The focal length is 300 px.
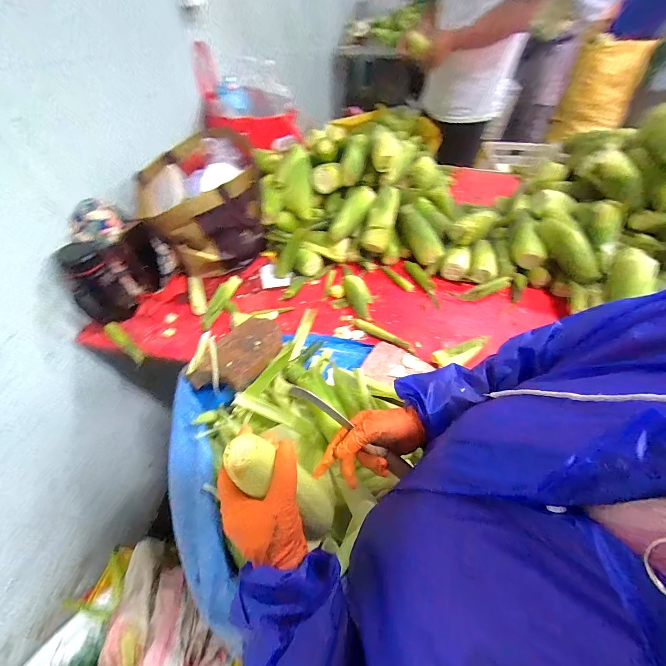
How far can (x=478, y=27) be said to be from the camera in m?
1.00

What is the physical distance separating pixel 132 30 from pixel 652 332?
1.32 m

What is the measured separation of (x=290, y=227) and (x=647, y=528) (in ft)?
2.86

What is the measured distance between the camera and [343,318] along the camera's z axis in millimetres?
764

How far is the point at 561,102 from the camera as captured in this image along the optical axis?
1916 millimetres

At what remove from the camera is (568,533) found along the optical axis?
0.518 ft

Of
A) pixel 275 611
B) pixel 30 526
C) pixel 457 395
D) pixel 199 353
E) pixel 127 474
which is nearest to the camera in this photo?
pixel 275 611

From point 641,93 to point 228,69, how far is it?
61.96 inches

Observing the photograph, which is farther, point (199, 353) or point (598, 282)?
point (598, 282)

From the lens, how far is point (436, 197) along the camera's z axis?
902 mm

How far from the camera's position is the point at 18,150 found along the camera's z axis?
570 millimetres

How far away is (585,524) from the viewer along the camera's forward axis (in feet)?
0.51

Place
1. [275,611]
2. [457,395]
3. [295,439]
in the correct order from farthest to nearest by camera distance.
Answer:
[295,439], [457,395], [275,611]

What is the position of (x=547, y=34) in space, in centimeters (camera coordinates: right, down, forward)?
(103.5, -144.4, 144.6)

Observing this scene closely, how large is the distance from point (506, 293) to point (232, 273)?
2.537 ft

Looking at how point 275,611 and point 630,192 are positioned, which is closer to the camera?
point 275,611

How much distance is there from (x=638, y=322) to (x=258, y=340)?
0.58 metres

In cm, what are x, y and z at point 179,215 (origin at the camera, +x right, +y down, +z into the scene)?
(-36.3, -27.7, 70.8)

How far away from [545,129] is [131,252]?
103.85 inches

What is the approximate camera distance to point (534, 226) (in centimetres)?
81.4

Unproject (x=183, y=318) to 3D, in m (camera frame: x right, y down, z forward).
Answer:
(-0.375, -0.037, 0.750)

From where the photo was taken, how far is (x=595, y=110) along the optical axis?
1.94 meters

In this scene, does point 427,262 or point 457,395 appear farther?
point 427,262
